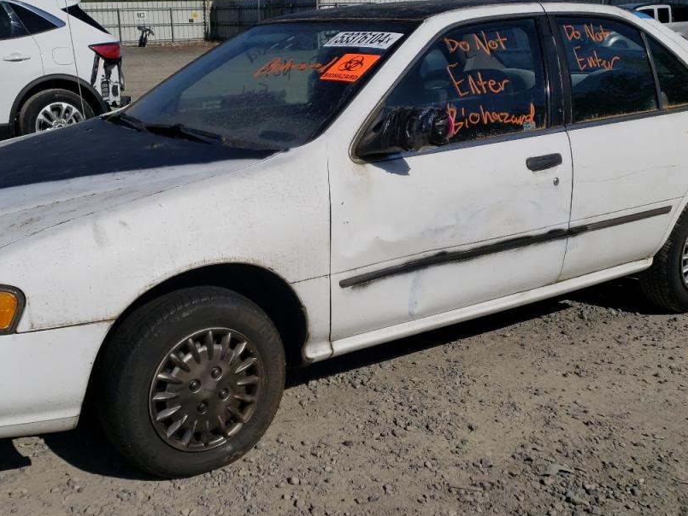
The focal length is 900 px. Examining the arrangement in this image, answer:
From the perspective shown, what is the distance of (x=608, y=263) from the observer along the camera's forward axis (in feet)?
15.1

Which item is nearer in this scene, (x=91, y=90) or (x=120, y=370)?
(x=120, y=370)

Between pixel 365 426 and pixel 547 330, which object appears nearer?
pixel 365 426

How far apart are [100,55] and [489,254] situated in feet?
21.0

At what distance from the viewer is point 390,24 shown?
3.99 meters

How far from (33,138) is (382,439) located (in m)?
2.18

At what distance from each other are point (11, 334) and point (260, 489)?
1.07 m

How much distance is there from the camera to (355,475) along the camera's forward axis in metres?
3.39

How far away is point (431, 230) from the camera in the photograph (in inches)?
147

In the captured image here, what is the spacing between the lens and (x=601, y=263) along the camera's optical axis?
456 centimetres

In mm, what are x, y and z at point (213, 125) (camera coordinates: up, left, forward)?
(586, 577, 3945)

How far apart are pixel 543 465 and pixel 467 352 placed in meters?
1.13

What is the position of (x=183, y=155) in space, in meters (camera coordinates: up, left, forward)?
(0.41, 0.65, 3.59)

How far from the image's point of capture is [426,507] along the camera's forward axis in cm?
318

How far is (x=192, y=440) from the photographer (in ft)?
10.7

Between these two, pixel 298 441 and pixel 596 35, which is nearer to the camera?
pixel 298 441

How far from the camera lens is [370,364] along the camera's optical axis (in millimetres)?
4398

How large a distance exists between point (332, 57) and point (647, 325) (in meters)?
2.36

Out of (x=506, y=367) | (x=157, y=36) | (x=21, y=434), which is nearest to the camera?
(x=21, y=434)

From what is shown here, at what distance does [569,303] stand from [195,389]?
2.79 meters

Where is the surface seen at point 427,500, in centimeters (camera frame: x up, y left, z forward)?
(-86, -30, 322)

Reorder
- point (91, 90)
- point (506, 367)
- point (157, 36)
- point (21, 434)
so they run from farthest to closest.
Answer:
point (157, 36) > point (91, 90) > point (506, 367) > point (21, 434)

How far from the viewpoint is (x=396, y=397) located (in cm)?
405
